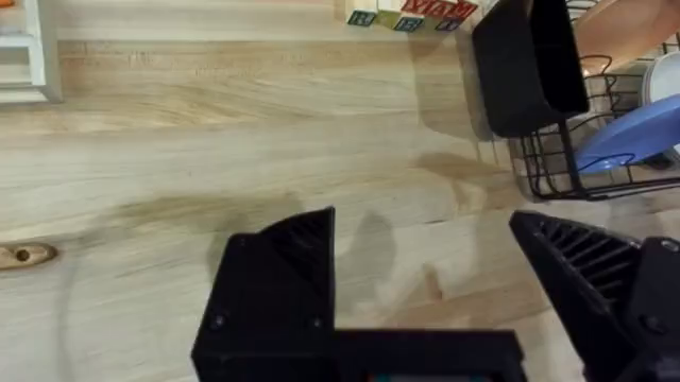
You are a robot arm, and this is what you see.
how far away is point (16, 324) from the camera in this shot
Use centimeters. Format: JSON
Answer:
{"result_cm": 32.3}
how far away is point (478, 181) from the camera in this shot
Use centimeters. Format: JSON
Answer:
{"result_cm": 48.8}
how far away is the letter blocks at (409, 16) from the camera in this shot
Use centimeters. Format: JSON
Answer:
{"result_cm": 46.1}
how far away is point (407, 88) from the camera in this shot
Use centimeters. Format: JSON
Answer:
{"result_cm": 47.9}
how far away is point (392, 204) from the camera in this shot
Use centimeters. Format: JSON
Answer:
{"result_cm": 44.7}
how far away is point (119, 331) from the camera in this shot
Use centimeters. Format: JSON
Answer:
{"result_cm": 34.4}
